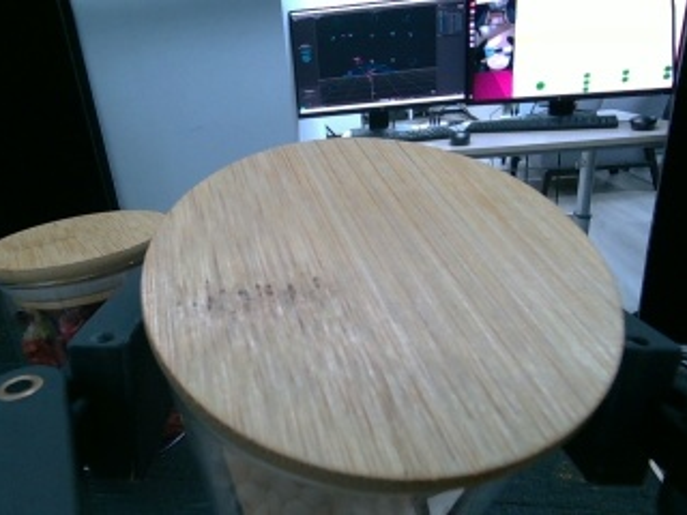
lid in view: yep
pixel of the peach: not visible
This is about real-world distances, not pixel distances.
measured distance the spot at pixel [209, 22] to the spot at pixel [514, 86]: 1.04 m
